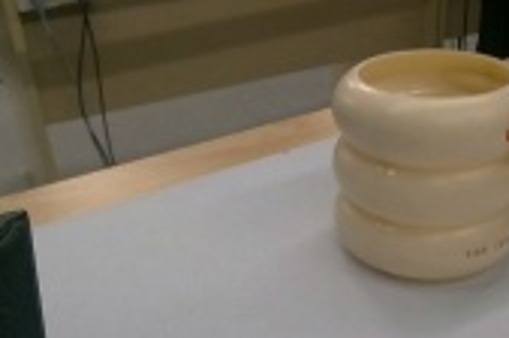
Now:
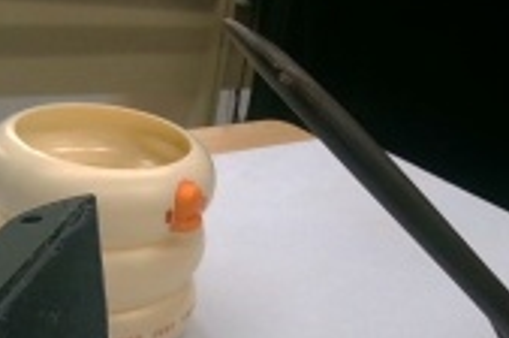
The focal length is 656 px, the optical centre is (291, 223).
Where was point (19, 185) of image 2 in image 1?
[376, 123]
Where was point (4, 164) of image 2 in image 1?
[358, 108]
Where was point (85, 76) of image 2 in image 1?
[314, 50]
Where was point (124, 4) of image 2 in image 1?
out of view
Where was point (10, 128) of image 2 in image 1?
[354, 78]
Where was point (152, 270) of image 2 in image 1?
[489, 187]
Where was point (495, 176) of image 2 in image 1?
out of view
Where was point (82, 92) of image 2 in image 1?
[313, 65]
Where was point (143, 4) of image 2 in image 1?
out of view
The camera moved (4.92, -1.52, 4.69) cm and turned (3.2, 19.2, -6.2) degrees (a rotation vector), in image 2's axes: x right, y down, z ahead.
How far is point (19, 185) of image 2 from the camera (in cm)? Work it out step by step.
Same point in image 1: (376, 123)
Lens distortion: small
Without the rotation = (376, 123) rotated by (-3.2, -19.2, 6.2) degrees = (163, 157)
Parallax in x = 163 - 19 = 144 px
Pixels from centre = 163 - 291 = -128 px
Depth = (focal length * move right - pixels from centre * move ahead) / parallax = (656 * 4.92 - (-128) * 4.69) / 144 = (3227.52 - (-600.32)) / 144 = 3827.84 / 144 = 26.6 cm
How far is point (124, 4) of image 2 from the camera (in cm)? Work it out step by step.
Same point in image 1: out of view, so can't triangulate
Estimated depth: about 169.5 cm
